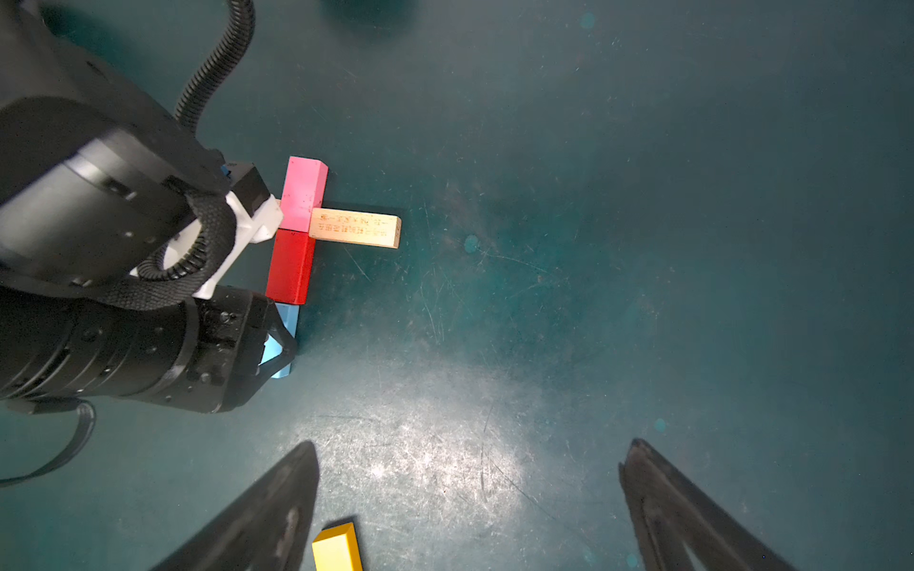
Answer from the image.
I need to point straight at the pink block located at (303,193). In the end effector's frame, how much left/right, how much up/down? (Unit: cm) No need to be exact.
left by 14 and up by 3
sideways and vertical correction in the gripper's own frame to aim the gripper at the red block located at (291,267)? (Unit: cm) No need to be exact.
left by 15 and down by 3
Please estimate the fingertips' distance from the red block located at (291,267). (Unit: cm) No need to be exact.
25
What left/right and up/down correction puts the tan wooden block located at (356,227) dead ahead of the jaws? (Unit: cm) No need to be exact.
left by 9 and up by 0
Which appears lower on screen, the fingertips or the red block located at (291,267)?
the fingertips
